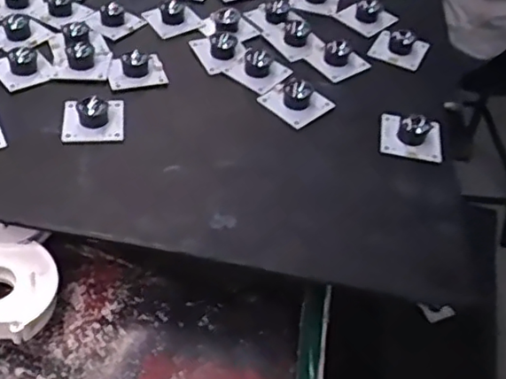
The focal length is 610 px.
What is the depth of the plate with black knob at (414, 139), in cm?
44.0
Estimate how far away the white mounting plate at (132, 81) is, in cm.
47.8
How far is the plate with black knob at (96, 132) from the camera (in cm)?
43.3
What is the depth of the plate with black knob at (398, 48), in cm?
52.4
